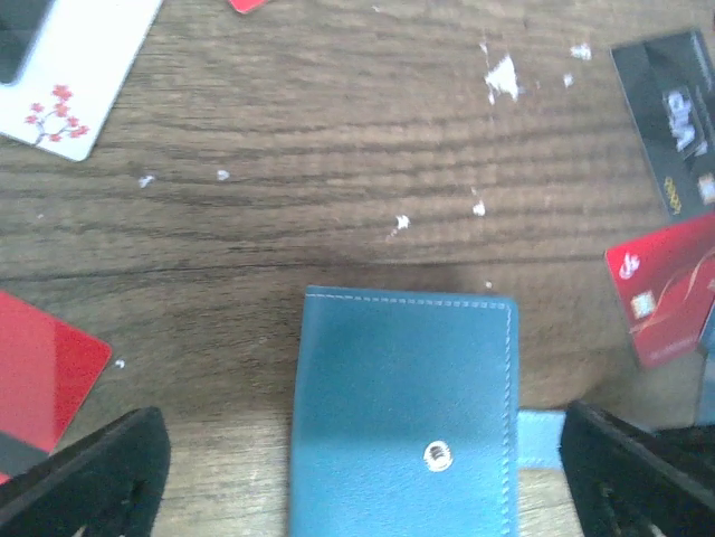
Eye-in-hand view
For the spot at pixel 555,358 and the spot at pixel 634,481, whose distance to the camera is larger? the spot at pixel 555,358
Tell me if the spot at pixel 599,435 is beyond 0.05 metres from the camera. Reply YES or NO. YES
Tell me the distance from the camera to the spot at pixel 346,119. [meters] 0.168 metres
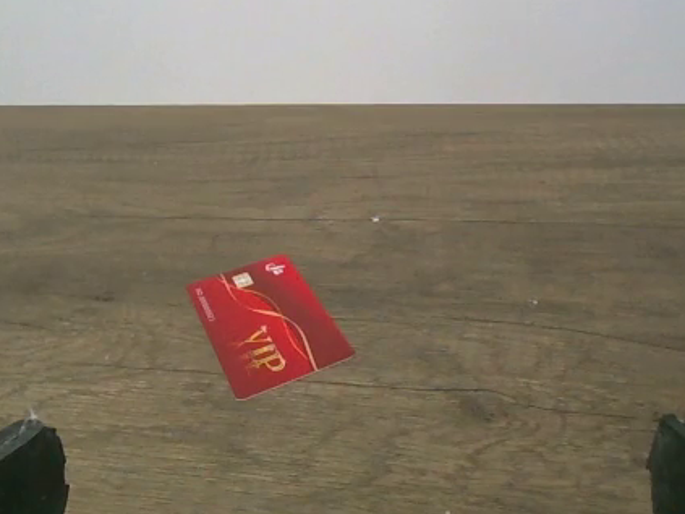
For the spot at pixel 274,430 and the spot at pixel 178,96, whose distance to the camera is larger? the spot at pixel 178,96
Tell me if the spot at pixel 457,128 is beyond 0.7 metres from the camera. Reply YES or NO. NO
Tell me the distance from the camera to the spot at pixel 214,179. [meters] 0.407 metres
